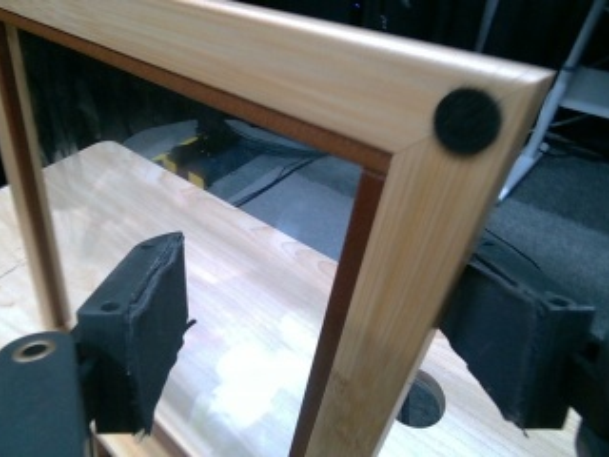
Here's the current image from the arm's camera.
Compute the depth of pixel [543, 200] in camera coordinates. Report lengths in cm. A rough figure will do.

159 cm

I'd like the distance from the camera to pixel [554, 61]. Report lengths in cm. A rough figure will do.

175 cm

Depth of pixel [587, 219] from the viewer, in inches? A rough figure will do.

60 in

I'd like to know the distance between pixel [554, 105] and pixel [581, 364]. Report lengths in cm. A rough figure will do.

183 cm

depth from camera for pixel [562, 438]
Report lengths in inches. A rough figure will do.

12 in

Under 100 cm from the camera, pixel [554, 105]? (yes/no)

no

